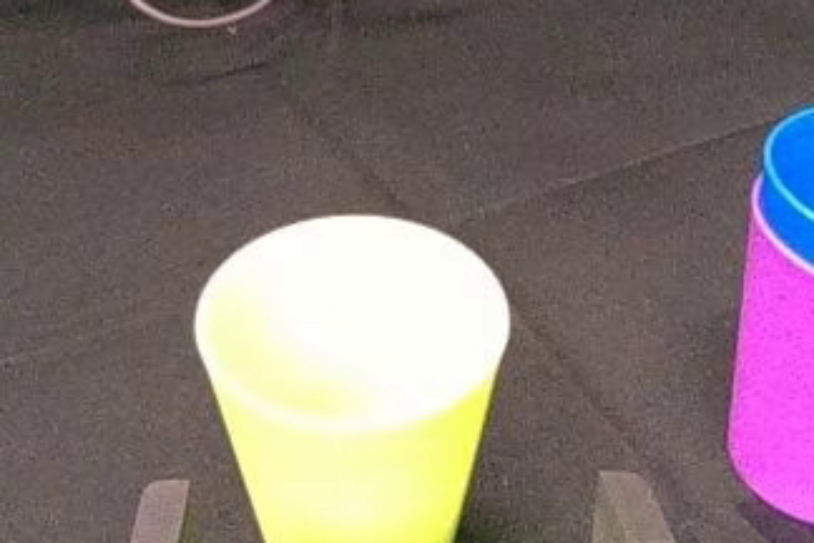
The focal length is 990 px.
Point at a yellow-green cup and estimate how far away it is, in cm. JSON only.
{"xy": [352, 335], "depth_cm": 23.7}
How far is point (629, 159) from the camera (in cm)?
38.9
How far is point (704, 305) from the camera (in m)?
0.320
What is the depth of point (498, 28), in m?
0.486
